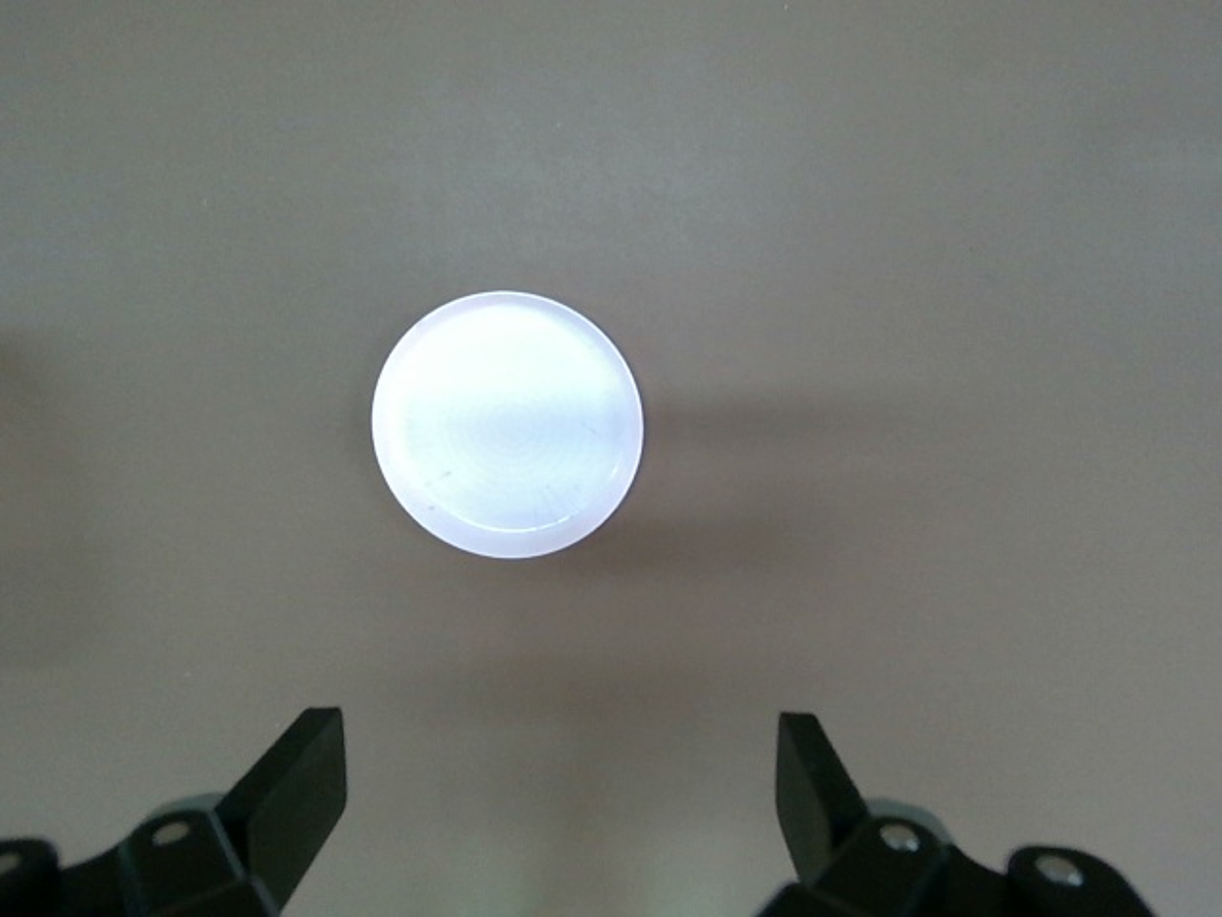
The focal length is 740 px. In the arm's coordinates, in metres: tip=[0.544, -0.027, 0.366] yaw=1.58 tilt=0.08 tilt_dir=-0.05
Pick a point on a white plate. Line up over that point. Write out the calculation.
White plate: at (506, 402)
Where the gripper would land: (597, 443)
Offset right in the image ~ -0.063 m
Offset up in the image ~ 0.030 m
Image right, in the arm's axes = (cos(yaw), sin(yaw)) = (cos(1.58), sin(1.58)) = (-0.009, 1.000)
Image up, in the arm's axes = (-sin(yaw), cos(yaw)) = (-1.000, -0.009)
Move = offset right * image right + offset up * image up = -0.063 * (-0.009, 1.000) + 0.030 * (-1.000, -0.009) = (-0.029, -0.063) m
New position = tip + move = (0.544, -0.027) + (-0.029, -0.063) = (0.515, -0.090) m
Length of the move = sqrt((-0.029)**2 + (-0.063)**2) = 0.069 m
Already lined up (within 0.02 m)? 0.069 >= 0.02, so no
